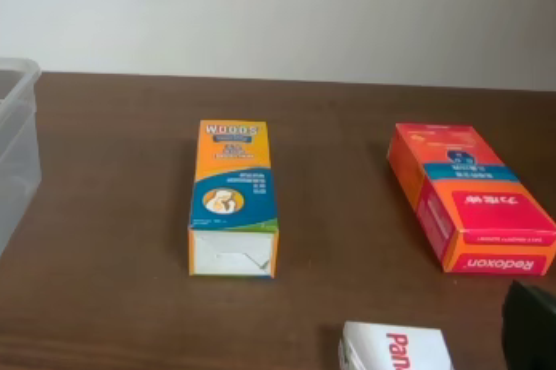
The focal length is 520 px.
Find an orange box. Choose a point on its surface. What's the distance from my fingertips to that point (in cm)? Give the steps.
Where the fingertips would meet: pixel (210, 320), depth ~ 9.5 cm
Orange box: pixel (492, 229), depth ~ 32.7 cm
Forward = object depth - fingertip depth = 32.7 - 9.5 = 23.2 cm
Right of the fingertips ~ 17.8 cm
Down from the fingertips ~ 2.8 cm
Total distance = sqrt(forward**2 + right**2 + down**2) = sqrt(23.2**2 + 17.8**2 + 2.8**2) = 29.4 cm
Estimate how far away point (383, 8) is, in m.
0.58
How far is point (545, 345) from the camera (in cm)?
7.9
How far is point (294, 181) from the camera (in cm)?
43.5
